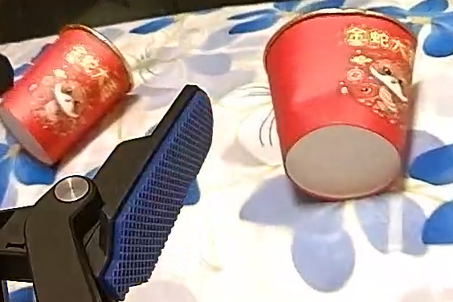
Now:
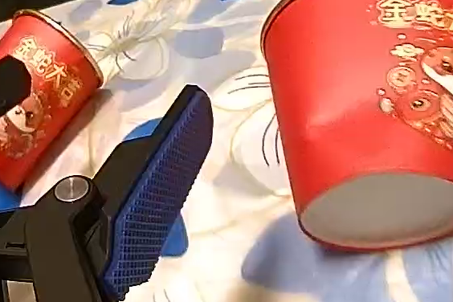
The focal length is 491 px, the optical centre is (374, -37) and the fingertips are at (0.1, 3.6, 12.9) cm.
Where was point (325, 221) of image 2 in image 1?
[305, 174]
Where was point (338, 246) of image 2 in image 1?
[312, 194]
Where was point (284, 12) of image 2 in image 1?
[282, 35]
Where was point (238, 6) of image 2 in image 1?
[242, 39]
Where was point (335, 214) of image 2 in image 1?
[312, 171]
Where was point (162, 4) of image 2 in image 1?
[179, 35]
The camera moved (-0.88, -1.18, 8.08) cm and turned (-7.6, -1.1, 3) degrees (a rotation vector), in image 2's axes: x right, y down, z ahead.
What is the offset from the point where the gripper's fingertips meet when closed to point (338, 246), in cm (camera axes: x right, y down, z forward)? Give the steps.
Match in image 1: (312, 194)
Lens distortion: significant, but it mostly cancels in the depth
Without the rotation = (312, 194) rotated by (7.6, 1.1, -3) degrees = (334, 121)
Disparity in y = 121 - 246 = -125 px
Pixels from centre = 121 - (-37) = 158 px
Depth = (focal length × move down - pixels from centre × move ahead) / disparity = (491 × (-1.18) - 158 × 8.08) / (-125) = (-579.38 - 1276.64) / (-125) = -1856.02 / (-125) = 14.8 cm
Right of the camera ≈ -1.2 cm
Down from the camera ≈ 9.7 cm
From the fingertips = (right, down, depth) - fingertips = (-1.2, 9.7, 14.8) - (0.1, 3.6, 12.9) = (-1.3, 6.1, 1.9) cm
Between the fingers? no
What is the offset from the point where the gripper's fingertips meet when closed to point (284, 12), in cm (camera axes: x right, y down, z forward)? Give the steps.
Match in image 1: (282, 35)
Lens distortion: small
Without the rotation = (282, 35) rotated by (7.6, 1.1, -3) degrees = (295, -26)
Disparity in y = -26 - 12 = -38 px
Pixels from centre = -26 - (-37) = 11 px
Depth = (focal length × move down - pixels from centre × move ahead) / disparity = (491 × (-1.18) - 11 × 8.08) / (-38) = (-579.38 - 88.88) / (-38) = -668.26 / (-38) = 17.6 cm
Right of the camera = (x - centre x) × depth / focal length = (284 - 374) × 17.6 / 491 = -3.2 cm
Down from the camera = (y - centre y) × depth / focal length = (12 - (-37)) × 17.6 / 491 = 1.8 cm
From the fingertips = (right, down, depth) - fingertips = (-3.2, 1.8, 17.6) - (0.1, 3.6, 12.9) = (-3.3, -1.8, 4.7) cm
Between the fingers? no
